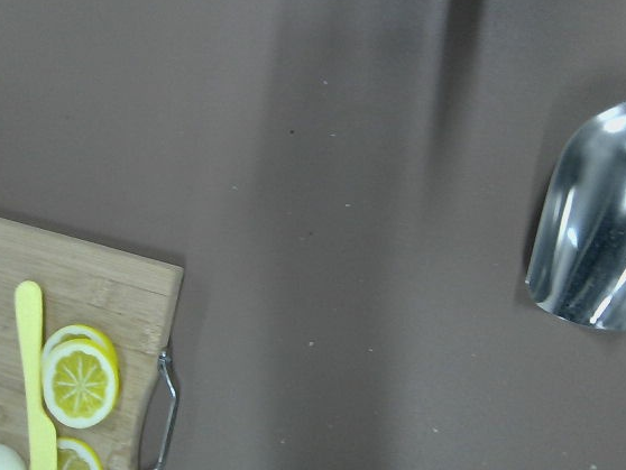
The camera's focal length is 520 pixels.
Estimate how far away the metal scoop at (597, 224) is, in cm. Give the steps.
Real size: about 13.6 cm
Endpoints: (597, 116), (597, 328)
Size in the image = 328 - 116 = 212 px
Distance from the camera = focal length * real size / size in the image = 520 * 13.6 / 212 = 33.4 cm
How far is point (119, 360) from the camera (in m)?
0.38
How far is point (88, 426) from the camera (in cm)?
37.9
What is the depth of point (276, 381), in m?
0.38
